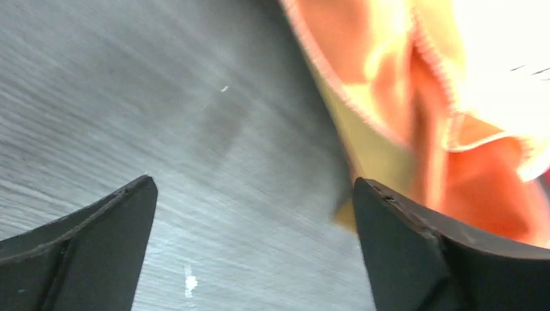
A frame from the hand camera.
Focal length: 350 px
- further back: the spot at pixel <43, 276> or the spot at pixel <26, 5>: the spot at pixel <26, 5>
- the spot at pixel <133, 102> distance from viewpoint: 180 millimetres
- the spot at pixel <246, 99> observed depth: 222 millimetres
- the spot at pixel <381, 172> observed depth: 196 millimetres
